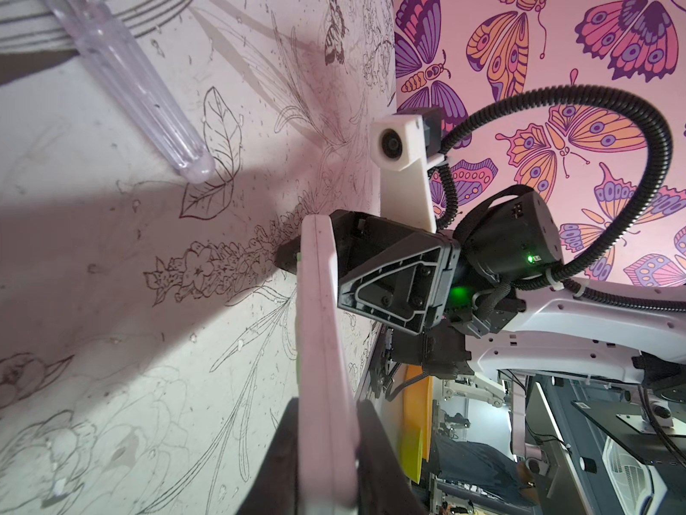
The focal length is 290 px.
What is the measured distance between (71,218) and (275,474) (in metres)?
0.10

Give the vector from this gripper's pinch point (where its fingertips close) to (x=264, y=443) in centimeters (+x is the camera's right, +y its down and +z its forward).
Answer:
(-4.9, 7.0, 10.4)

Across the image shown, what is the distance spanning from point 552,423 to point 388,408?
1.778 ft

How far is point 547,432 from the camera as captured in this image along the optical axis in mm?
813

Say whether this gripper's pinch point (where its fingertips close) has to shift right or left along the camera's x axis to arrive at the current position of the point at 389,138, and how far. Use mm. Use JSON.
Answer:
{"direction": "right", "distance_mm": 37}

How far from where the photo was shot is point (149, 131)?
0.11 metres

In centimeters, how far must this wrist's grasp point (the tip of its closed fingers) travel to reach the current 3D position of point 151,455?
8.5

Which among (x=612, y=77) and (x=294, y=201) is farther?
(x=612, y=77)

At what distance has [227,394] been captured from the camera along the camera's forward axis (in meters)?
0.16

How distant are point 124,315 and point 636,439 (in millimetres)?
1000

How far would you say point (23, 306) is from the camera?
0.08 meters

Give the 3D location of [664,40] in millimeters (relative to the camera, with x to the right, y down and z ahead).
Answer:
(545, -345, 512)

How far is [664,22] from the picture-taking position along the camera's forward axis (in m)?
0.51

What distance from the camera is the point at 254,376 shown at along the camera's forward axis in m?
0.18

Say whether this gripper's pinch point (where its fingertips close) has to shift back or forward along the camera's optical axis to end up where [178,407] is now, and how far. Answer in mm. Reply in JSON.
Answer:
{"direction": "forward", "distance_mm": 36}

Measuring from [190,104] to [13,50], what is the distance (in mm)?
60

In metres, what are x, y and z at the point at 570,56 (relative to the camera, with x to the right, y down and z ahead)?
(0.424, -0.352, 0.554)

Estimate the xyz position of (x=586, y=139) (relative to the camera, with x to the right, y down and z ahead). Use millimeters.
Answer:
(484, -220, 596)

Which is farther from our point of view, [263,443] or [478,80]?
[478,80]

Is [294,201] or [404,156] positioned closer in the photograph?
[404,156]

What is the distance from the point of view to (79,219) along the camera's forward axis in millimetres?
92

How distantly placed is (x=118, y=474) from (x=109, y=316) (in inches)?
2.26

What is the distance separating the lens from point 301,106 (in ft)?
0.76

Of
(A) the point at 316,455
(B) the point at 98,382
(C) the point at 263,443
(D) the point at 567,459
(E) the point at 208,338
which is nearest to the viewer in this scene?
(A) the point at 316,455

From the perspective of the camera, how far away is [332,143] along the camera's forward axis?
0.29 metres

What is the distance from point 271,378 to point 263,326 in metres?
0.04

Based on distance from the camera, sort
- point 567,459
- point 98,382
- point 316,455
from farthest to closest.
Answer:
point 567,459 → point 98,382 → point 316,455
